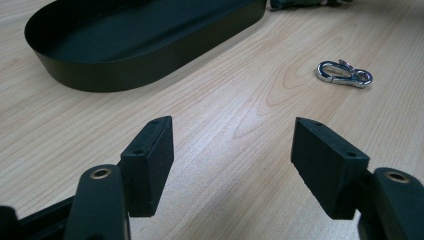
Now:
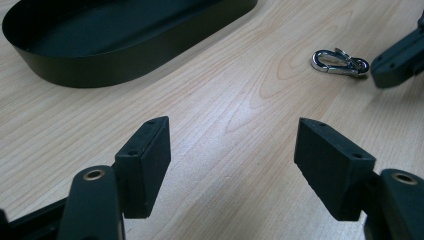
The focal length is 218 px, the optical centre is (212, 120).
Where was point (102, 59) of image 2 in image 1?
[118, 65]
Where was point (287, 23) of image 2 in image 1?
[293, 34]
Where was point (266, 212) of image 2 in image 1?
[272, 215]
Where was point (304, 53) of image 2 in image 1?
[309, 64]
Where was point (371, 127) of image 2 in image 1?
[374, 136]
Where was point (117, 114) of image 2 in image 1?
[130, 118]
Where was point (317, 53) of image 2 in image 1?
[322, 64]
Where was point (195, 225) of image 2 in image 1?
[205, 226]
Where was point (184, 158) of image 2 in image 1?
[194, 161]
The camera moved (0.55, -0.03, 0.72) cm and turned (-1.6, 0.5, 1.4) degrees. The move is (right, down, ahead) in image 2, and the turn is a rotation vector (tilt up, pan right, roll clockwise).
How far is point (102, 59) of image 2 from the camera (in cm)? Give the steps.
Match in image 1: (118, 65)
Lens distortion: small
Without the rotation = (118, 65) rotated by (1.6, -0.5, -1.4) degrees = (114, 61)
Parallax in x = 114 - 102 = 12 px
Pixels from centre = 114 - 212 = -98 px
Depth = (focal length * move right - pixels from centre * move ahead) / parallax = (218 * 0.55 - (-98) * 0.72) / 12 = (119.9 - (-70.56)) / 12 = 190.46 / 12 = 15.9 cm
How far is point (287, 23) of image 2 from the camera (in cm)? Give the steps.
Match in image 1: (293, 34)
Lens distortion: small
Without the rotation = (293, 34) rotated by (1.6, -0.5, -1.4) degrees = (290, 25)
Parallax in x = 290 - 287 = 3 px, too small to triangulate
Depth: about 24.9 cm
